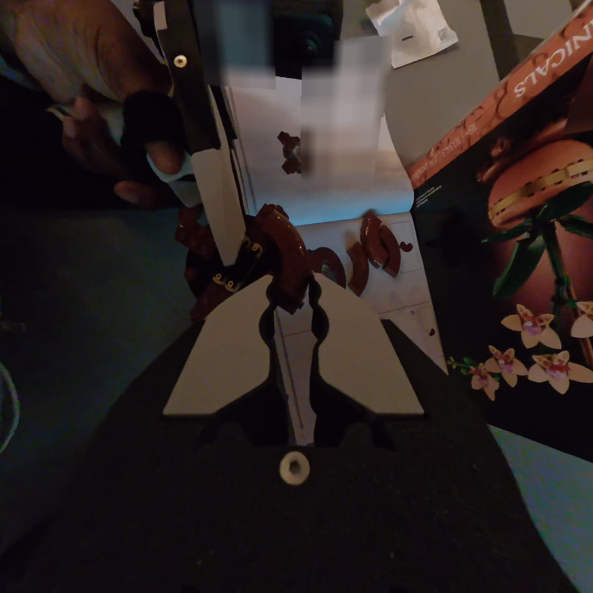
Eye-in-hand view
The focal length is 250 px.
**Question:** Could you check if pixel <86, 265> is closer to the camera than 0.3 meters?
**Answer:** yes

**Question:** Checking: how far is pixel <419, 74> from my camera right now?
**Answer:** 0.304 meters

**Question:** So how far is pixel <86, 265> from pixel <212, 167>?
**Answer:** 0.150 meters

